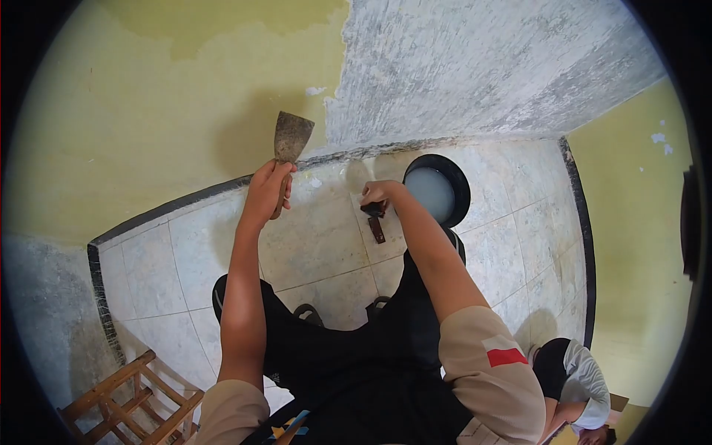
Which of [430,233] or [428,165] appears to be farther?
[428,165]

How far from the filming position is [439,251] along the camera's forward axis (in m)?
0.36

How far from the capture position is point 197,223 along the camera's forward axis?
773 mm

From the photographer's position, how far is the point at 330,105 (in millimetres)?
473

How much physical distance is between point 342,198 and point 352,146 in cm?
20.1

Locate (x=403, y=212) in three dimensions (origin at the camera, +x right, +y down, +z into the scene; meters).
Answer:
(0.109, -0.023, 0.468)

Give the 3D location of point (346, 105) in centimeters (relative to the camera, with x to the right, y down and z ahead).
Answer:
(-1.2, -28.0, 49.3)

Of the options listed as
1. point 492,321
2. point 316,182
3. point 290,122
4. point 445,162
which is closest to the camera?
point 492,321

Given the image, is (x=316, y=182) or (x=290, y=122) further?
(x=316, y=182)

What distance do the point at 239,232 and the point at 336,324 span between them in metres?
0.59

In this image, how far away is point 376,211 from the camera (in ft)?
2.21

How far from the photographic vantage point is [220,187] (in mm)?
739

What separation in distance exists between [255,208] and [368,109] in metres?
0.38

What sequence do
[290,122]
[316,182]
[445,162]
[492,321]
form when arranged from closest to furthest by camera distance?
[492,321]
[290,122]
[445,162]
[316,182]

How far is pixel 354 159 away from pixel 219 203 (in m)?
0.56

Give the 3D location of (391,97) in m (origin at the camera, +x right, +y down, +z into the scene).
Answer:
(0.100, -0.310, 0.492)

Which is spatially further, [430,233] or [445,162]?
[445,162]

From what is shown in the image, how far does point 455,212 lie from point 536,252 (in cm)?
73.2

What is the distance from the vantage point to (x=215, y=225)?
783 mm

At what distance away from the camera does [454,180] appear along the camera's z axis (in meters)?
0.70

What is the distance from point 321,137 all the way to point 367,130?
0.14m

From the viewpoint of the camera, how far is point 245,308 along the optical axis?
0.33m

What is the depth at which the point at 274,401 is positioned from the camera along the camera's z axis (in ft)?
1.25
